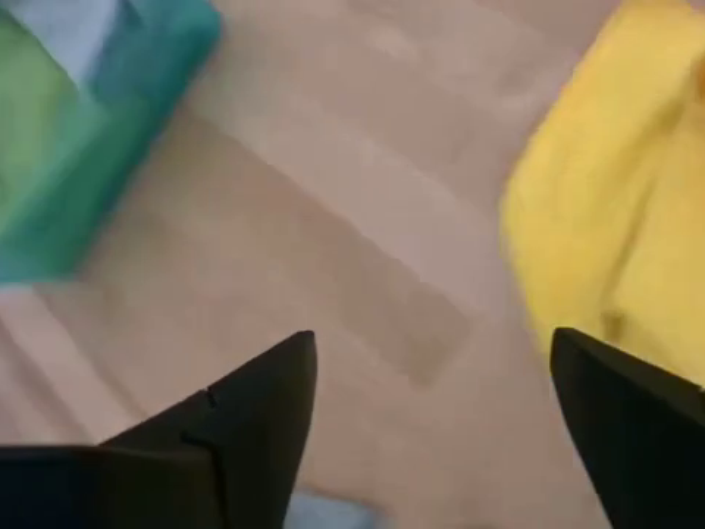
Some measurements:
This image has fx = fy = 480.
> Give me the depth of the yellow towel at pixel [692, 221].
20.0cm
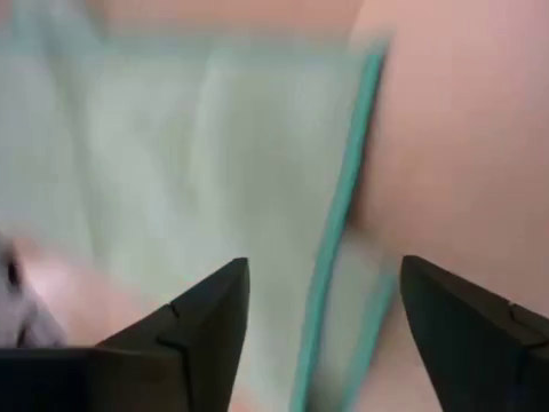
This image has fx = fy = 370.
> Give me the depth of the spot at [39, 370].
3.6cm
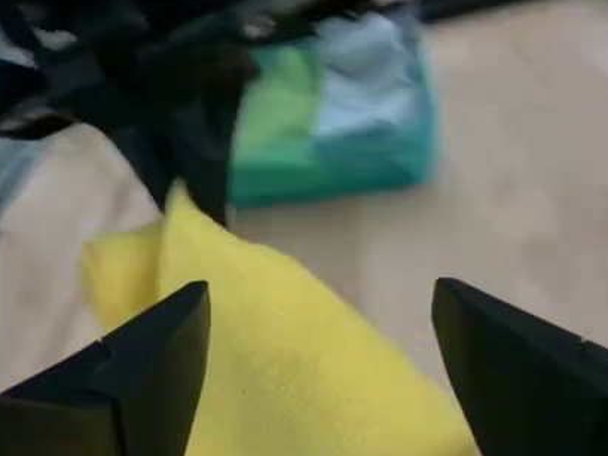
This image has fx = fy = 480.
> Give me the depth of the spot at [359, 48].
45.4cm
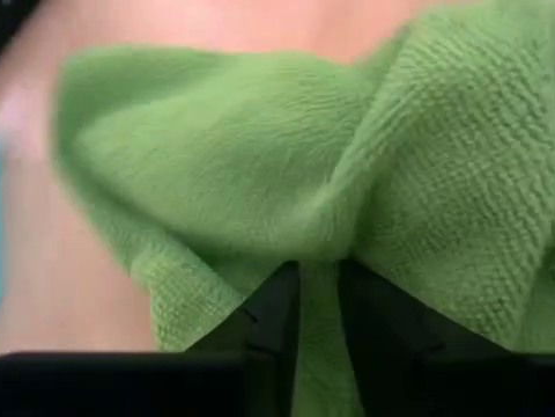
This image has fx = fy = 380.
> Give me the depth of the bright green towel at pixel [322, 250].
10.7cm
